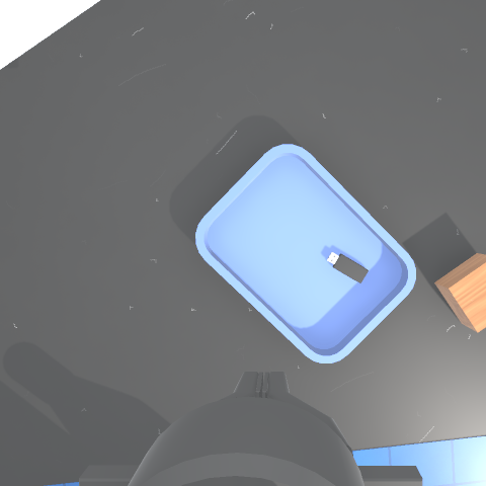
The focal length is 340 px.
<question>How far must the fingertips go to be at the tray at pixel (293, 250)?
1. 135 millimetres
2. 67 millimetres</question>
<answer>1</answer>
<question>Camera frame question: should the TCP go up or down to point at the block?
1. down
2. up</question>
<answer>2</answer>
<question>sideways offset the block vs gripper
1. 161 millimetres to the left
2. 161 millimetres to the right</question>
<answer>2</answer>
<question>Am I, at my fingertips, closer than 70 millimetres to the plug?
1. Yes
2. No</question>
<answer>2</answer>
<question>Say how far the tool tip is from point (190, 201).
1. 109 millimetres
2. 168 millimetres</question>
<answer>2</answer>
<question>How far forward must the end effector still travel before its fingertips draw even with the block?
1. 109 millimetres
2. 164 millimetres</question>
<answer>1</answer>
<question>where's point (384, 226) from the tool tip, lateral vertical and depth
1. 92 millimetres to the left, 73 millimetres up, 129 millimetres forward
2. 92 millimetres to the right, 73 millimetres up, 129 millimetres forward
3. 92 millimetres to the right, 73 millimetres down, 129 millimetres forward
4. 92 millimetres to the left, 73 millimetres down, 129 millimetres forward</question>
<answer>2</answer>
